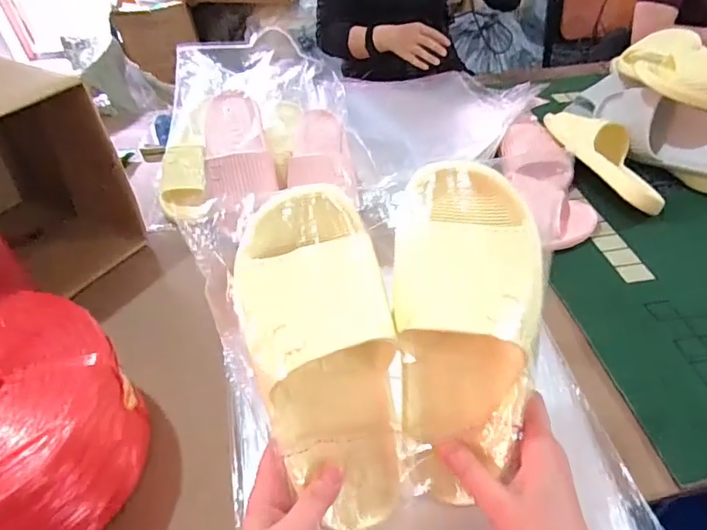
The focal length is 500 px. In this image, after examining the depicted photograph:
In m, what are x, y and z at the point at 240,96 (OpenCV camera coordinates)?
(-0.170, -0.255, 0.775)

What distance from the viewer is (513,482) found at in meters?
0.348

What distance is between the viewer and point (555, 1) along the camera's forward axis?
68.15 inches

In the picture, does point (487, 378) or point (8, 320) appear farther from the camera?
point (8, 320)

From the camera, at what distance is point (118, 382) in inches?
18.11

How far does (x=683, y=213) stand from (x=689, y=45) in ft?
1.119

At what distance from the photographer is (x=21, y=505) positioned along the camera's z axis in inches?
14.57

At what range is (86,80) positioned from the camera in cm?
113.9

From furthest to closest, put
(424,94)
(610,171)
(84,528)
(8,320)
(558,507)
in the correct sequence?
(424,94)
(610,171)
(8,320)
(84,528)
(558,507)

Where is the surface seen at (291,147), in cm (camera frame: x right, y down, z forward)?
(-9.7, -18.8, 81.0)

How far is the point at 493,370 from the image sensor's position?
348mm

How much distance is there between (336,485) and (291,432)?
50mm

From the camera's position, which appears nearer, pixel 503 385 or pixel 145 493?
pixel 503 385

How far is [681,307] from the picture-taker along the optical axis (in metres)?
0.576

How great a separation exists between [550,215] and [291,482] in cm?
49.5

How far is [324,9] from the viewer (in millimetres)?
1255

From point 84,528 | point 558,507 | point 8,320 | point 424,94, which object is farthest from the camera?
point 424,94

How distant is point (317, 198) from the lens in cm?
36.3

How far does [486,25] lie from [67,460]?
267.0 cm

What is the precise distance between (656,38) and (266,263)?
0.874m

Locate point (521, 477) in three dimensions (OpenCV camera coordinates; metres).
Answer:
(0.118, 0.149, 0.348)

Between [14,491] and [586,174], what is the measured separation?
769 mm

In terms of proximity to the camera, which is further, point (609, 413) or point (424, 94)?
point (424, 94)
